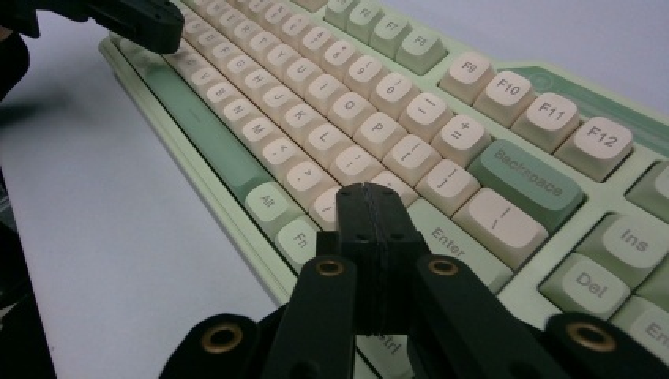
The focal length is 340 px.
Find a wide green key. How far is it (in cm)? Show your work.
Position in the image: (507, 169)
Edge pixels: (513, 202), (540, 161)
Span in pixels = sqrt((540 - 513)^2 + (202 - 161)^2) = 49 px
Real span: about 1.8 cm
Depth = focal length * real span / span in pixels = 340 * 1.8 / 49 = 12.5 cm
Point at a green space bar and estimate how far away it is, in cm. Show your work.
Position in the image: (237, 169)
Edge pixels: (191, 139), (216, 118)
Span in pixels = sqrt((216 - 191)^2 + (139 - 118)^2) = 33 px
Real span: about 1.6 cm
Depth = focal length * real span / span in pixels = 340 * 1.6 / 33 = 16.5 cm
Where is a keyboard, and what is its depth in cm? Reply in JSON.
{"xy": [314, 97], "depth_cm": 16.6}
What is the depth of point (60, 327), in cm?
16.0
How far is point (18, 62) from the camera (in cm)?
23.1
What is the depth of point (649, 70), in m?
0.18
